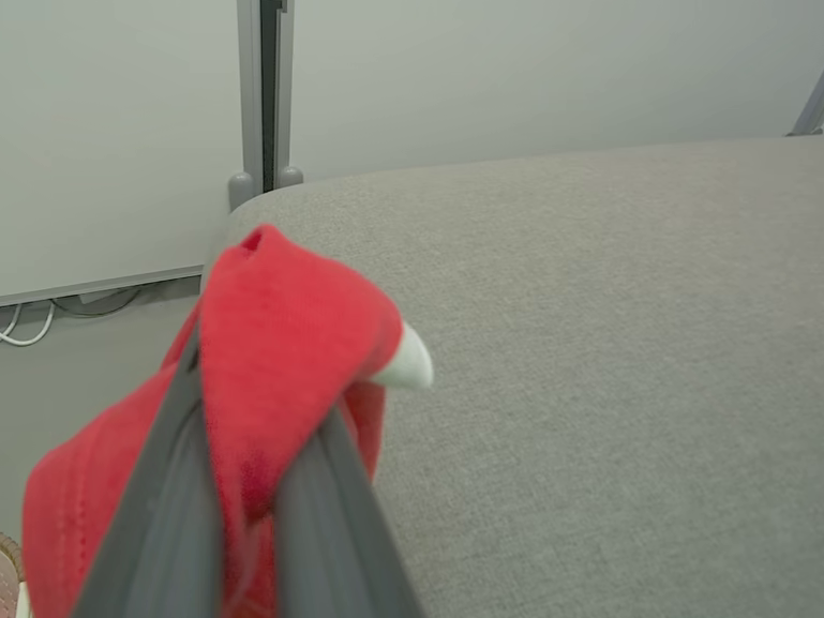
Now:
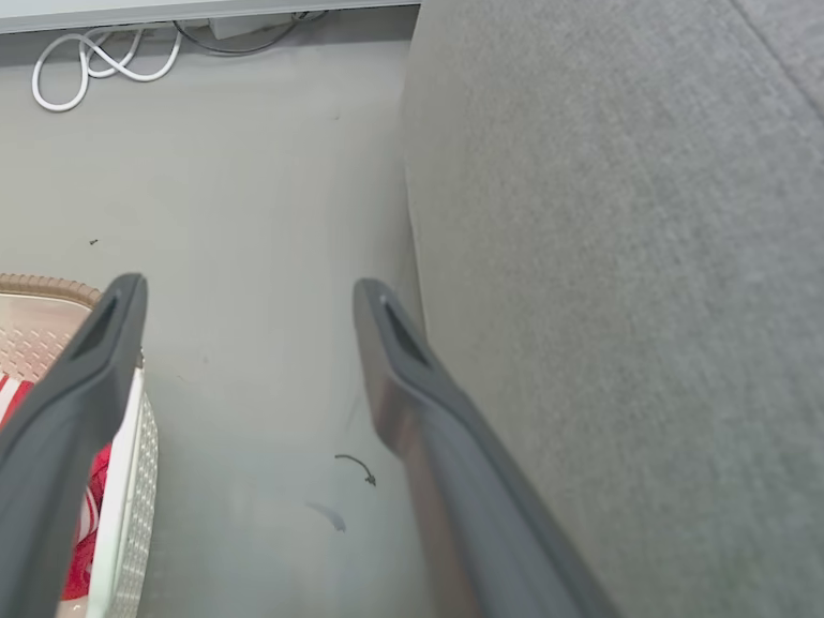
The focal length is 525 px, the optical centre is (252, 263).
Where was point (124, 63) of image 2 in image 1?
[7, 332]
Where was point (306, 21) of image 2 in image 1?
[151, 286]
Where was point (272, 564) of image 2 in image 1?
out of view
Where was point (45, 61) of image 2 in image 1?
out of view
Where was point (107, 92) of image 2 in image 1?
out of view
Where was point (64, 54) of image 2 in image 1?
out of view
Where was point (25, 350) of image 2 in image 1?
out of view
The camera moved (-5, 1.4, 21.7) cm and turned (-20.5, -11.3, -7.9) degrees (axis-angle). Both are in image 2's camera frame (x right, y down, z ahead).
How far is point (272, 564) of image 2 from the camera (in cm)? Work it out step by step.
In image 1: out of view, so can't triangulate
Estimated depth ≈ 35.9 cm
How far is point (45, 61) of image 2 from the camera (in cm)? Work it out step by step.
In image 1: out of view, so can't triangulate
Estimated depth ≈ 72.3 cm
